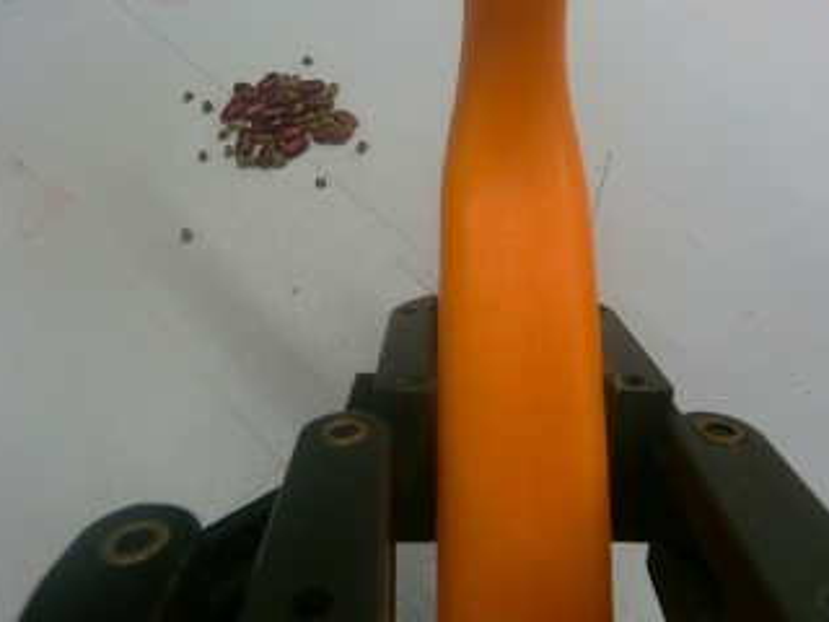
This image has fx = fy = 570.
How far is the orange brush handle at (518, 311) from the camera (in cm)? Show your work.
Physical size ~ 2.2 cm
Edge pixels: (439, 311), (597, 311)
Size in the image = 597 - 439 = 158 px
Depth = focal length * physical size / size in the image = 570 * 2.2 / 158 = 7.9 cm
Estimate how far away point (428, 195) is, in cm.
24.4
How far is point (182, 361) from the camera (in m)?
0.202
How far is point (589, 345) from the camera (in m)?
0.077
